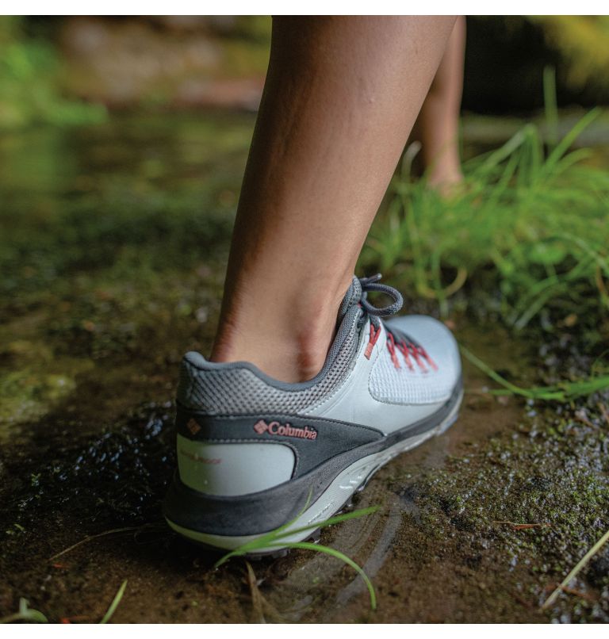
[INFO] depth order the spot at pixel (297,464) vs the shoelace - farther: The shoelace.
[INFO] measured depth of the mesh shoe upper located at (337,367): 21.8 inches.
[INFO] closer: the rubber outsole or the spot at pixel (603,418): The rubber outsole.
